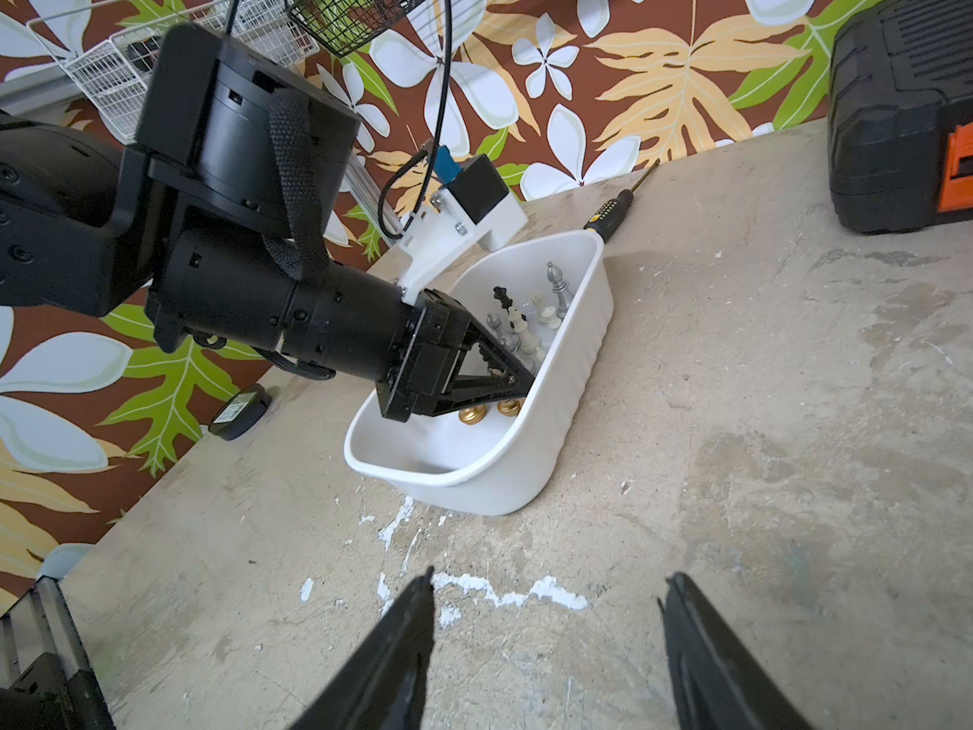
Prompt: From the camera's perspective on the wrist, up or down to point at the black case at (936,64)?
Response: That's a move up.

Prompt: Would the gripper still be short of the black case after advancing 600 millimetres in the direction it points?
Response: no

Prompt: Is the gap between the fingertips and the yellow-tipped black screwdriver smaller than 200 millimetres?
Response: no

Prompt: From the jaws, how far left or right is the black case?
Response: Roughly 257 millimetres to the right for the black case.

